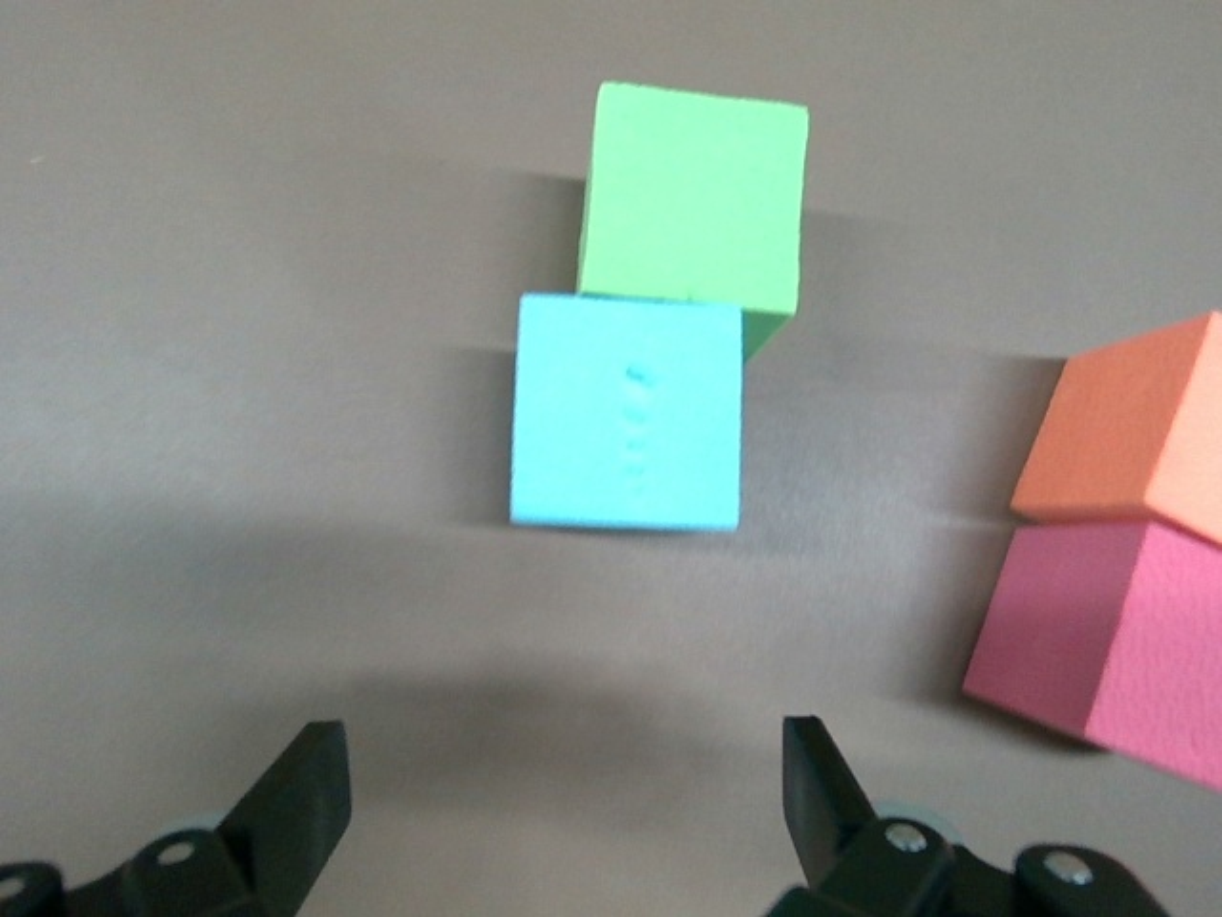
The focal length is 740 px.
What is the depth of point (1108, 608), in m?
0.203
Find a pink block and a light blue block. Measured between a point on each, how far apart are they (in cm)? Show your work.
Pink block: at (1100, 639), depth ≈ 20.2 cm
Light blue block: at (631, 383), depth ≈ 19.2 cm
Offset across the image ≈ 14.7 cm
Depth offset = 20.2 − 19.2 = 1.0 cm
Distance = √(offset across the image² + depth offset²) = √(14.7² + 1.0²) = 14.7 cm
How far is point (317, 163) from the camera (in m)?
0.259
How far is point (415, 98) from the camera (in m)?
0.263
